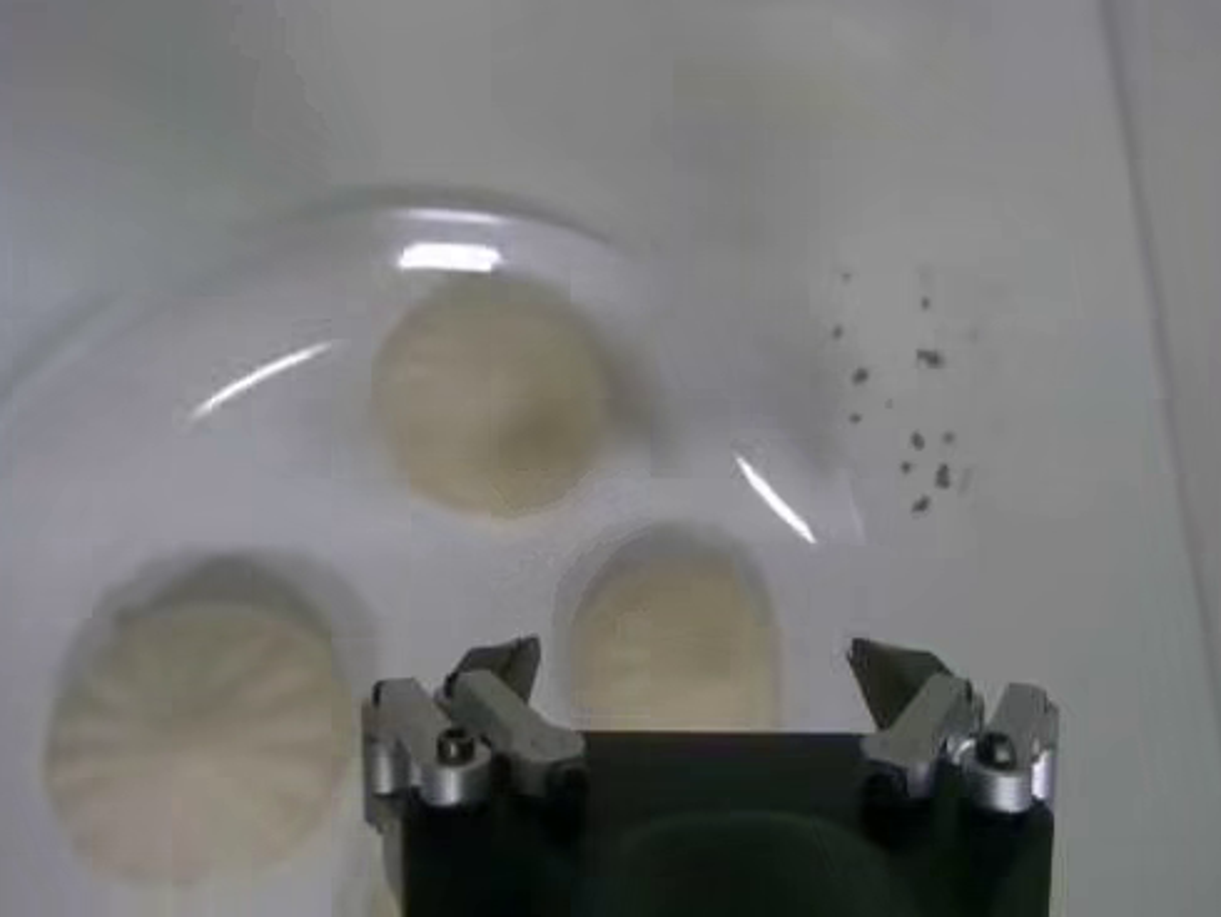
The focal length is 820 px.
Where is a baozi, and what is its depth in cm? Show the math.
Location: (676, 636)
Edges: (571, 639), (778, 639)
Span in the image = 778 - 571 = 207 px
Actual span ≈ 7.9 cm
Depth = focal length * actual span / span in the image = 820 * 7.9 / 207 = 31.3 cm
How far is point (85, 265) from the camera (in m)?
0.26
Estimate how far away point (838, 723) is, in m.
0.32
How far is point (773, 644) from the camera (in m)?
0.31
